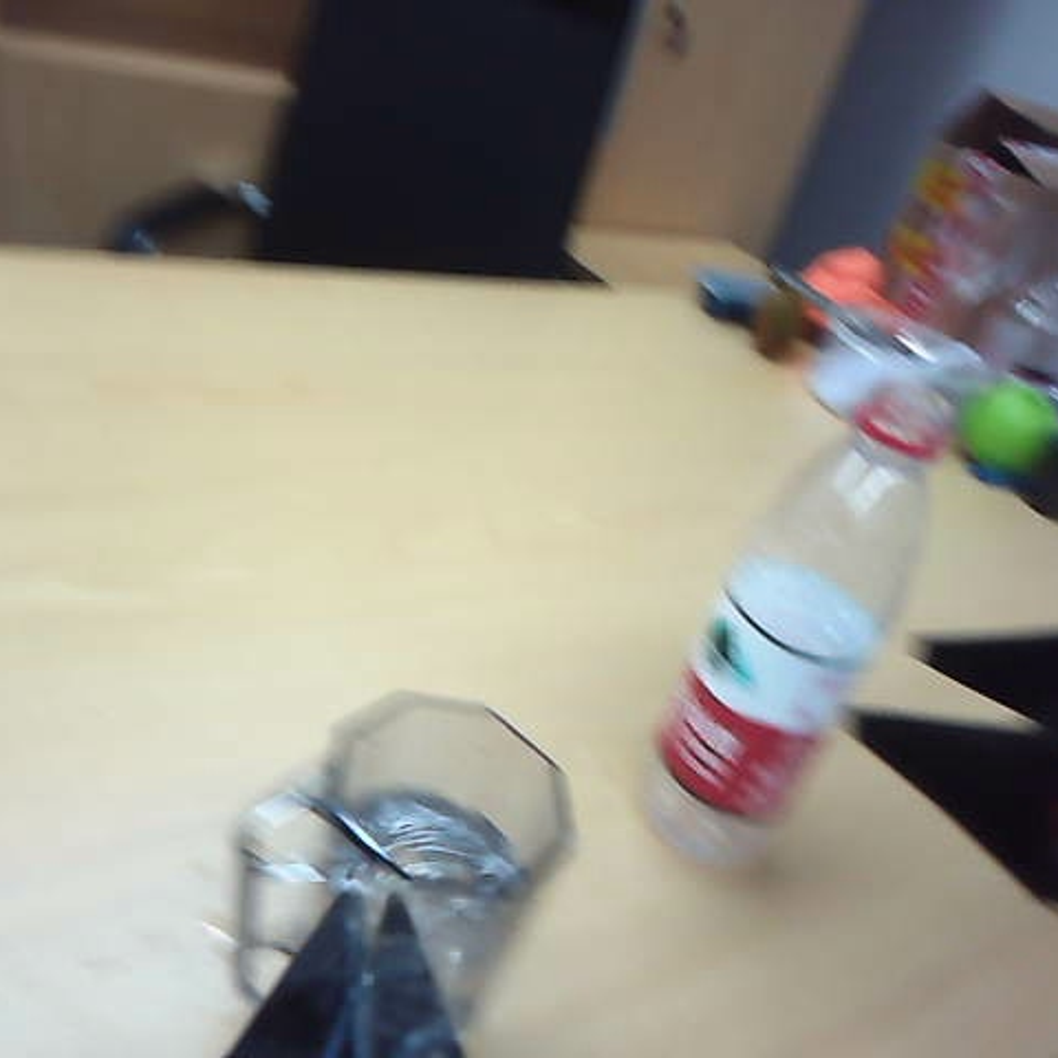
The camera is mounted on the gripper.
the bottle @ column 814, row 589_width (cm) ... 7
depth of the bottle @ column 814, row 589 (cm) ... 40
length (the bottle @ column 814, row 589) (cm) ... 24
